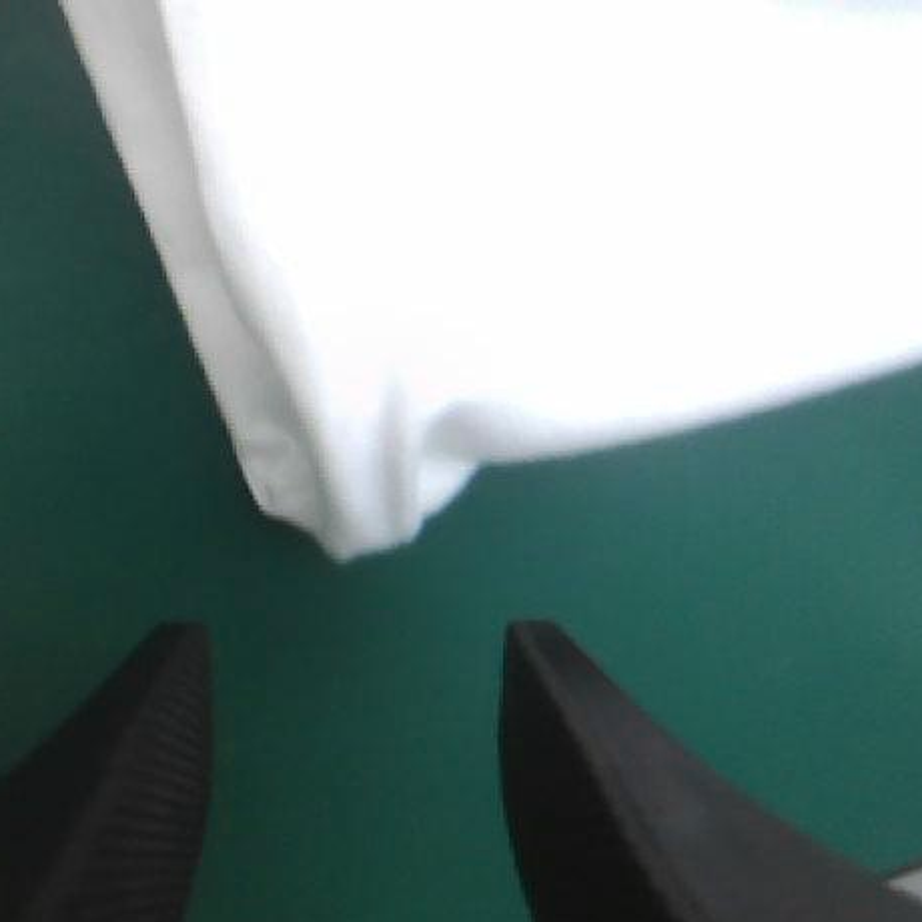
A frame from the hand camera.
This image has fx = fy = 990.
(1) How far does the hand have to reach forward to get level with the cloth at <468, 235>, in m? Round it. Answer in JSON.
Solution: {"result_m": 0.04}
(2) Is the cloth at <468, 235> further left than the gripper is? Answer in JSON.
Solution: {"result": false}
